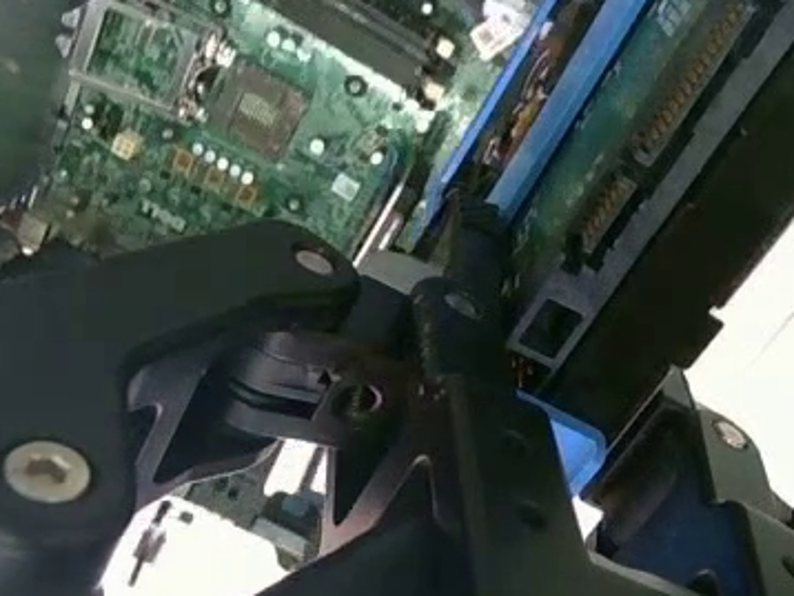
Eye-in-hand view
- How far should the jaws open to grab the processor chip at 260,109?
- 0.041 meters
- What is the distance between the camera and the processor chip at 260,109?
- 0.451 meters
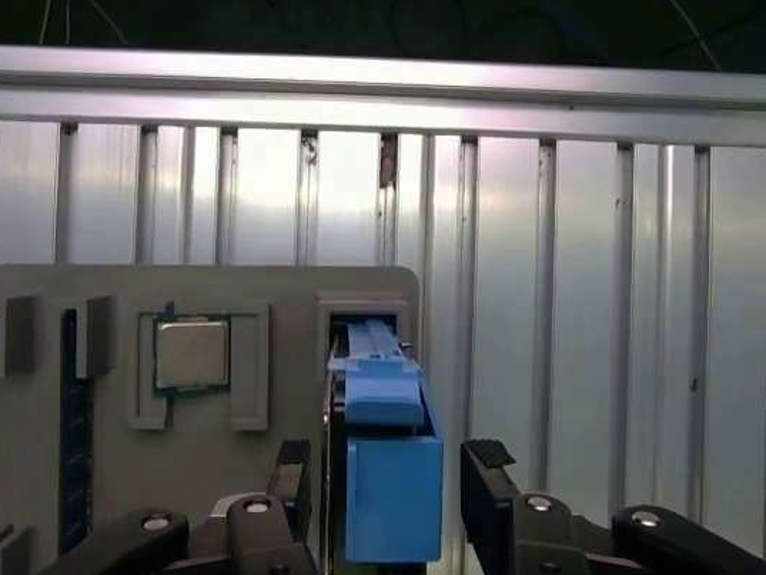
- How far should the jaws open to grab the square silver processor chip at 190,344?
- 0.031 meters
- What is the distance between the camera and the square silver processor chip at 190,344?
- 0.261 meters
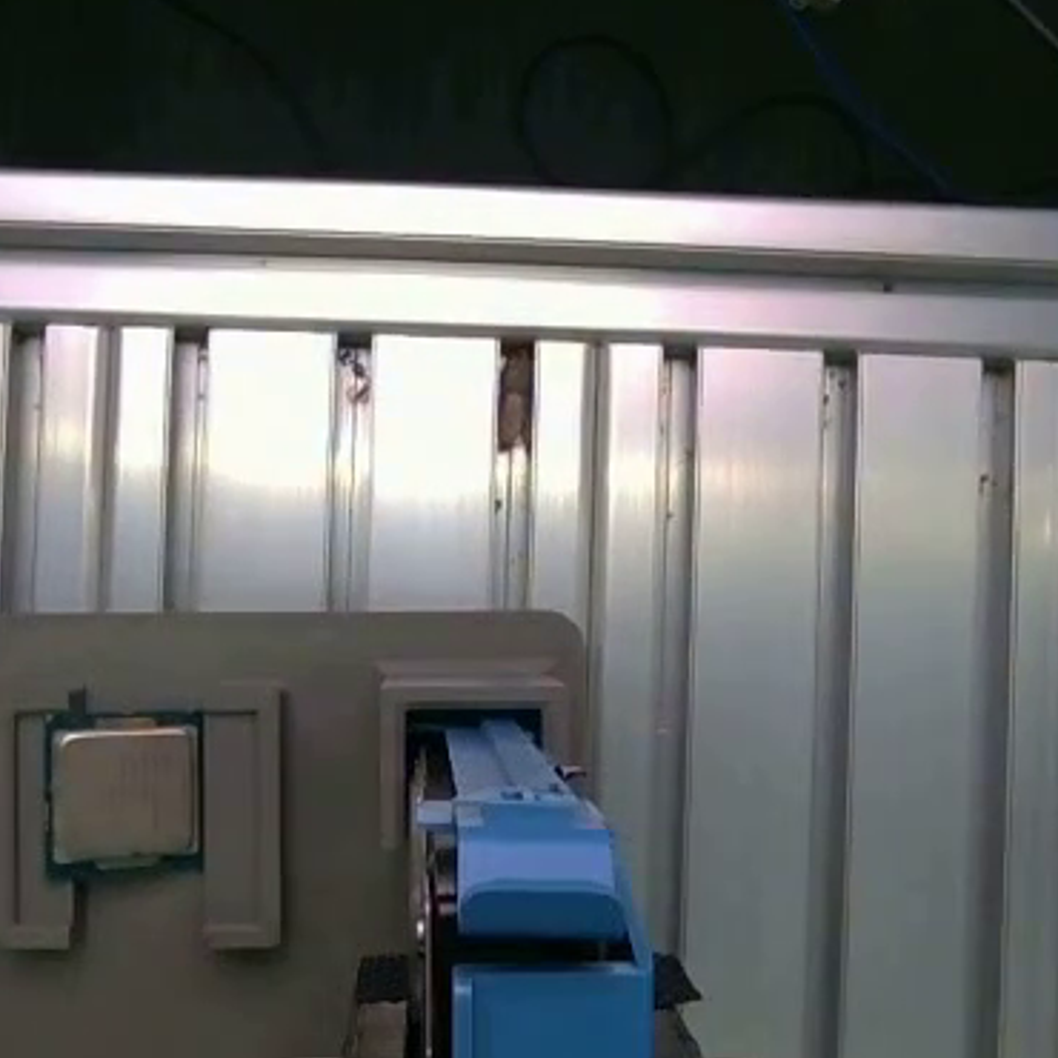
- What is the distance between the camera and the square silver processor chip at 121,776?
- 0.257 meters
